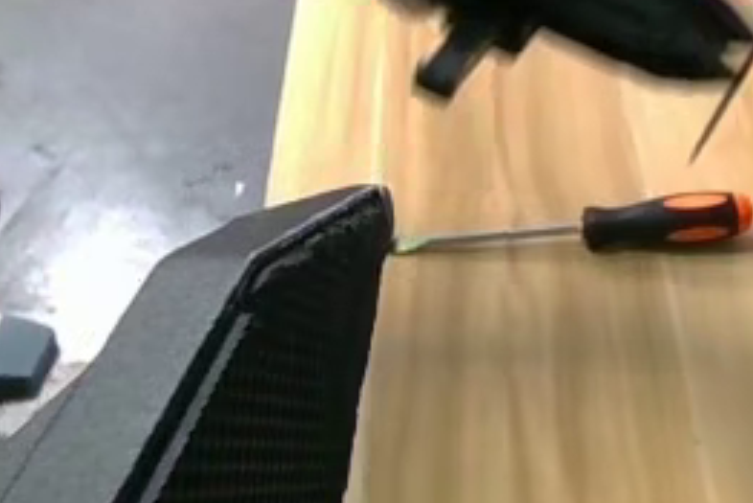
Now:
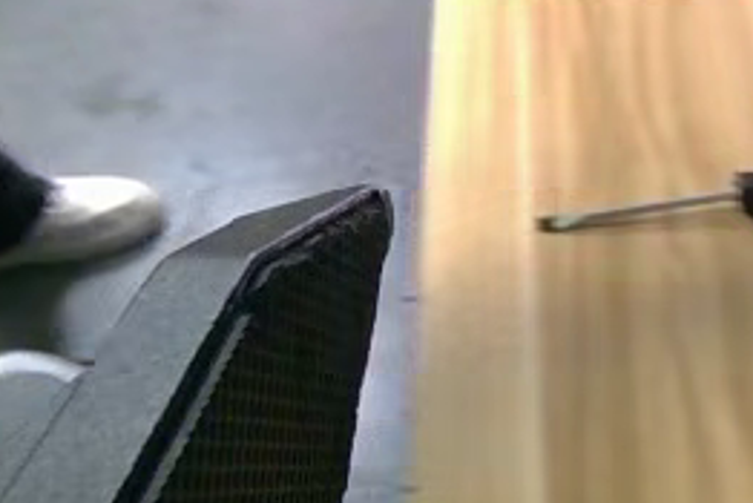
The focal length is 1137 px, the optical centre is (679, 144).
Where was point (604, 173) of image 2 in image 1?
[452, 199]
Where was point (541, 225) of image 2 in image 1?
hidden
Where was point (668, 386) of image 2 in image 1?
[495, 418]
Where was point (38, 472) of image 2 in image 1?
on the gripper
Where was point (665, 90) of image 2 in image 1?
[521, 118]
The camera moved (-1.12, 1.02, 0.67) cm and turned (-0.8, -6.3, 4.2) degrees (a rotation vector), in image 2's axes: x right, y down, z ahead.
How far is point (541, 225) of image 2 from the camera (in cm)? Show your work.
Same point in image 1: hidden, so can't triangulate
Depth by eye ≈ 54.4 cm
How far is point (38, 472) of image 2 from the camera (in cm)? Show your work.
Same point in image 1: it moves with the camera, so can't triangulate
Depth by eye ≈ 6.2 cm
